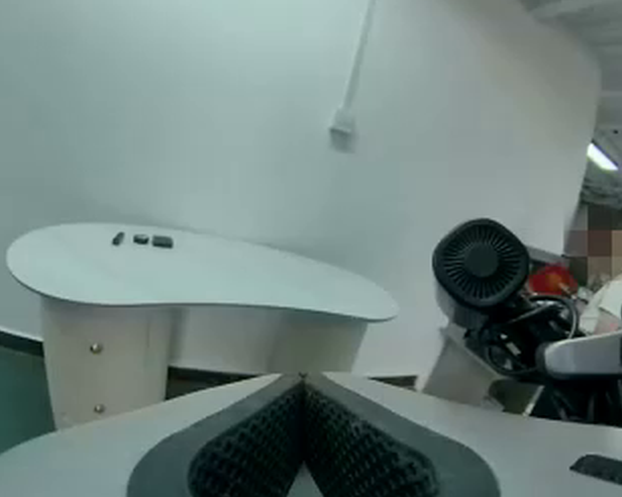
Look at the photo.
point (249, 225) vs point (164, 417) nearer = point (164, 417)
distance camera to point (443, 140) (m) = 1.4
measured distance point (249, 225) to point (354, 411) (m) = 1.2
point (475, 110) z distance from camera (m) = 1.4
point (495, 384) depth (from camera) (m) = 1.4
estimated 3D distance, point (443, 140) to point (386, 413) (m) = 1.6
